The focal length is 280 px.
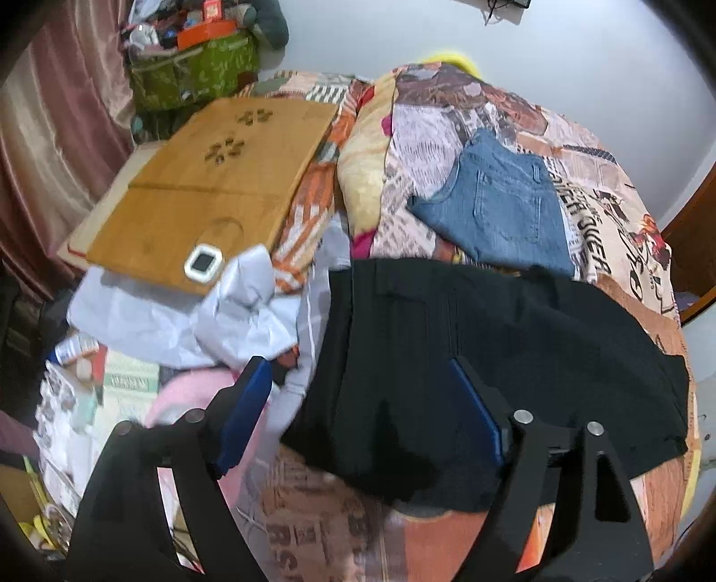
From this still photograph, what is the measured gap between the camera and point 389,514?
0.500 ft

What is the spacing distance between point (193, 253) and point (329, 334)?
207 millimetres

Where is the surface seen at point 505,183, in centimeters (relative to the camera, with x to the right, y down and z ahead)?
(24.8, -17.8, 39.6)

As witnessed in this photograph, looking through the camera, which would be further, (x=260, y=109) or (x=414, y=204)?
(x=260, y=109)

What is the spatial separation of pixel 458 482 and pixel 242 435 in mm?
156

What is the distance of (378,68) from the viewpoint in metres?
1.066

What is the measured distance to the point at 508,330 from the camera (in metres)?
0.230

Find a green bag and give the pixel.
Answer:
[202, 72]

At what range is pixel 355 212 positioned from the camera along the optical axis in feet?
1.103

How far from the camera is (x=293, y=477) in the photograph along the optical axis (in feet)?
0.559

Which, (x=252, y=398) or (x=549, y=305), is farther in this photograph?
(x=549, y=305)

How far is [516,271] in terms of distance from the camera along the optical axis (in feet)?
1.082

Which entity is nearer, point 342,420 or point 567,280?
point 342,420

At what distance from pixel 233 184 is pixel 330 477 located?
1.296ft

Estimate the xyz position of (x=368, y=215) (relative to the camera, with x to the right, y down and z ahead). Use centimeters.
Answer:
(1.0, -8.7, 32.1)

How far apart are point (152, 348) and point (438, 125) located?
2.048ft

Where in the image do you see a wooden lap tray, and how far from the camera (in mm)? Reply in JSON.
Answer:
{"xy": [206, 188], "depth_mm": 356}

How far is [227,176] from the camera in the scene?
0.373m

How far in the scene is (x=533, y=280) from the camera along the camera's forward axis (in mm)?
269
